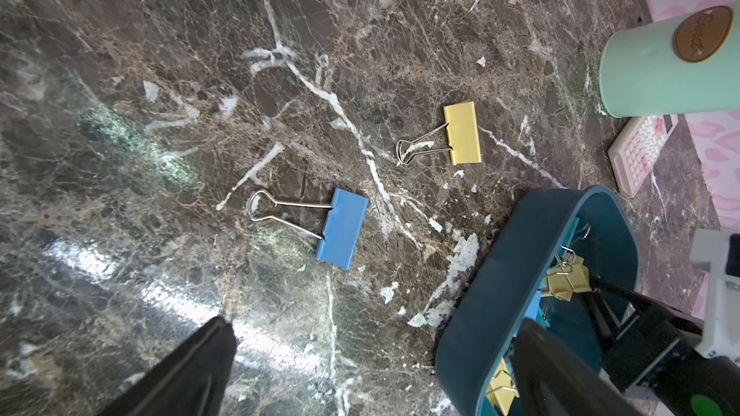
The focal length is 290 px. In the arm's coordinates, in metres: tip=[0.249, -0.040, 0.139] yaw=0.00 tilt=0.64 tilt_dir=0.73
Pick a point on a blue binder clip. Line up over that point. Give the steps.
Blue binder clip: pixel (344, 221)
Going straight down, the gripper lands at: (282, 235)
Offset right in the image: about 0.041 m
Offset up in the image: about 0.007 m
Image right, in the arm's axes = (cos(yaw), sin(yaw)) = (cos(0.00), sin(0.00)) = (1.000, 0.000)
Image up, in the arm's axes = (-sin(yaw), cos(yaw)) = (0.000, 1.000)
Move = offset right * image right + offset up * image up = 0.041 * (1.000, 0.000) + 0.007 * (0.000, 1.000) = (0.041, 0.007) m
Target = tip + move = (0.249, -0.040) + (0.041, 0.007) = (0.290, -0.033) m
Distance to move = sqrt(0.041^2 + 0.007^2) = 0.042 m
Already lined up (within 0.02 m)? 0.042 >= 0.02, so no
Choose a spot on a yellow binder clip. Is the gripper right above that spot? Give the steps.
Yellow binder clip: pixel (460, 114)
Going straight down, the gripper lands at: (282, 235)
Offset right in the image: about 0.147 m
Offset up in the image: about 0.083 m
Image right, in the arm's axes = (cos(yaw), sin(yaw)) = (cos(0.00), sin(0.00)) = (1.000, 0.000)
Image up, in the arm's axes = (-sin(yaw), cos(yaw)) = (0.000, 1.000)
Move = offset right * image right + offset up * image up = 0.147 * (1.000, 0.000) + 0.083 * (0.000, 1.000) = (0.147, 0.083) m
Target = tip + move = (0.249, -0.040) + (0.147, 0.083) = (0.396, 0.043) m
Distance to move = sqrt(0.147^2 + 0.083^2) = 0.169 m
Lined up (within 0.02 m)? 0.169 >= 0.02, so no
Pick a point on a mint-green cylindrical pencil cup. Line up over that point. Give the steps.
Mint-green cylindrical pencil cup: pixel (715, 58)
Going straight down, the gripper lands at: (282, 235)
Offset right in the image: about 0.388 m
Offset up in the image: about 0.136 m
Image right, in the arm's axes = (cos(yaw), sin(yaw)) = (cos(0.00), sin(0.00)) = (1.000, 0.000)
Image up, in the arm's axes = (-sin(yaw), cos(yaw)) = (0.000, 1.000)
Move = offset right * image right + offset up * image up = 0.388 * (1.000, 0.000) + 0.136 * (0.000, 1.000) = (0.388, 0.136) m
Target = tip + move = (0.249, -0.040) + (0.388, 0.136) = (0.637, 0.096) m
Distance to move = sqrt(0.388^2 + 0.136^2) = 0.411 m
Already lined up (within 0.02 m)? 0.411 >= 0.02, so no
